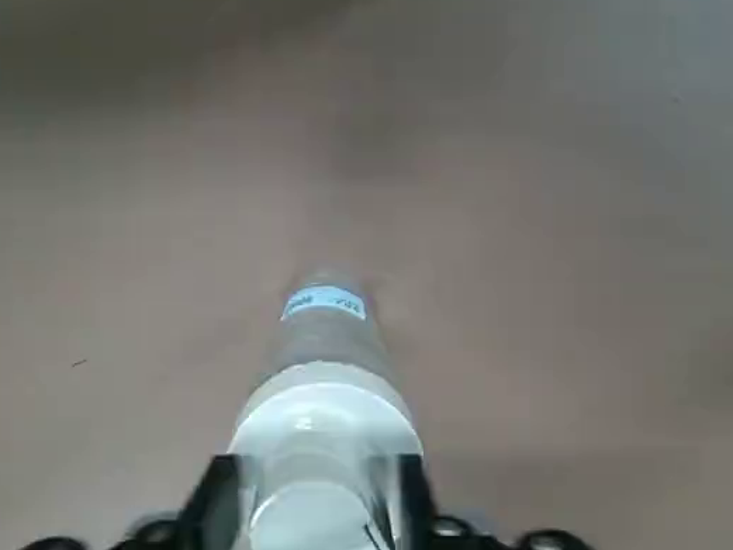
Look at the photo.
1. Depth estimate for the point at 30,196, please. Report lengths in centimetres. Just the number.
35.3
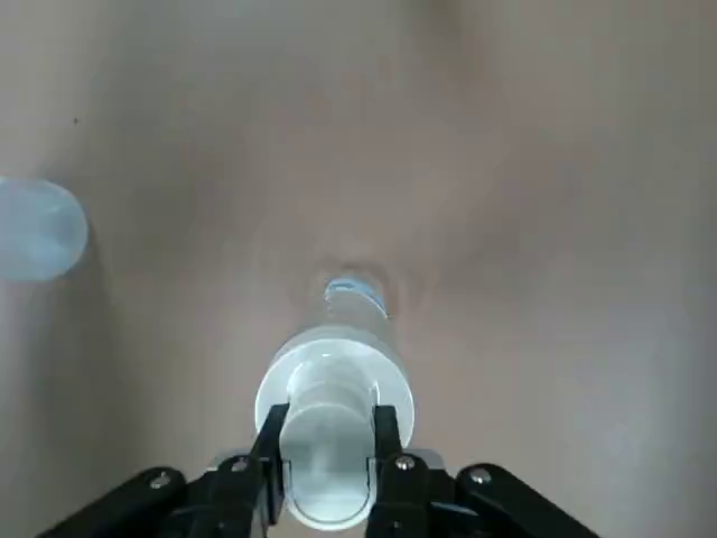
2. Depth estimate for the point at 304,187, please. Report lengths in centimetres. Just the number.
38.8
